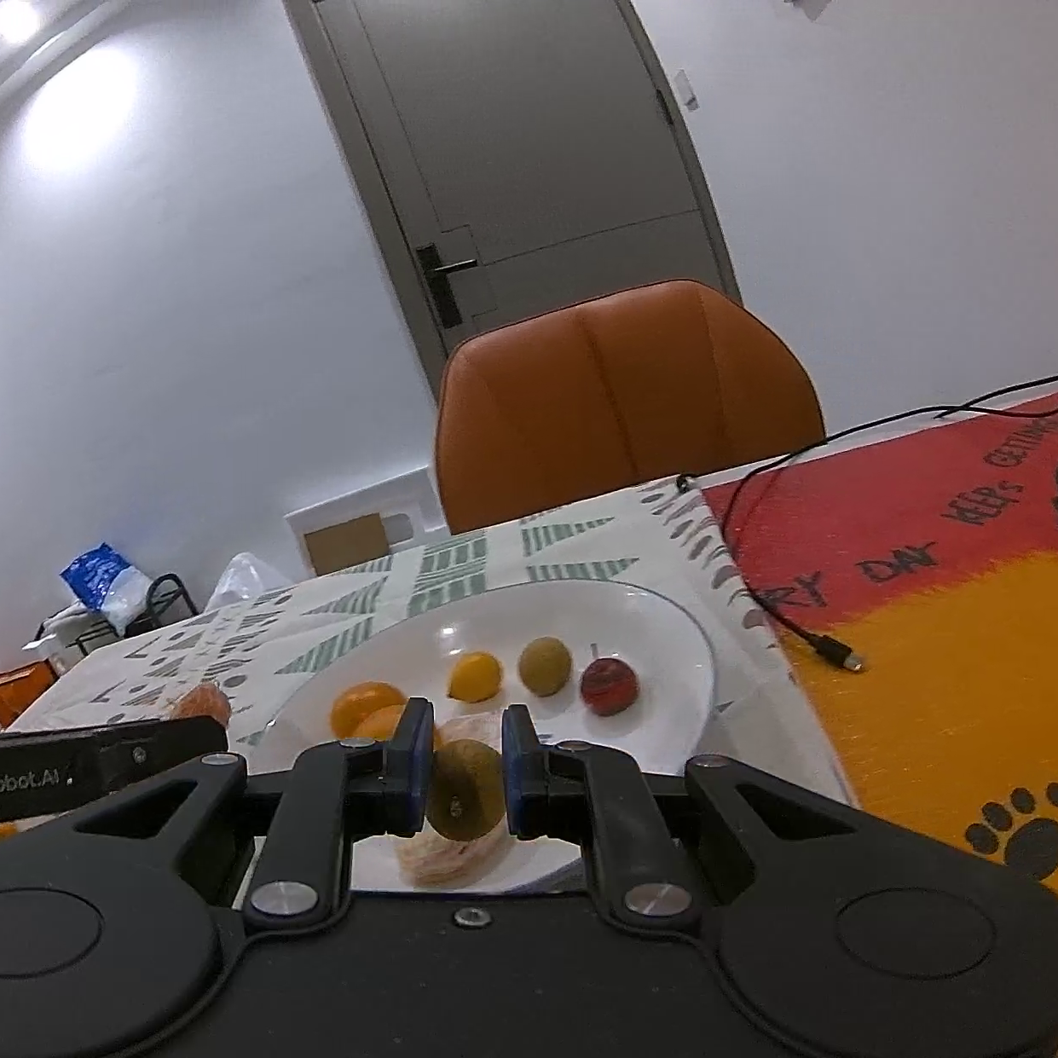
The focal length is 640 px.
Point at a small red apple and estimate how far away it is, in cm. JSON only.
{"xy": [608, 686], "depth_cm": 26.1}
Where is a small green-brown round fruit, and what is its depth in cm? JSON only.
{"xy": [465, 806], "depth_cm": 11.8}
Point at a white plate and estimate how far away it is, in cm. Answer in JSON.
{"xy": [636, 625], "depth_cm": 28.1}
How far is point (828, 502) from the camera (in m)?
0.394
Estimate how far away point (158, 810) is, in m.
0.075
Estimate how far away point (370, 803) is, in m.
0.092
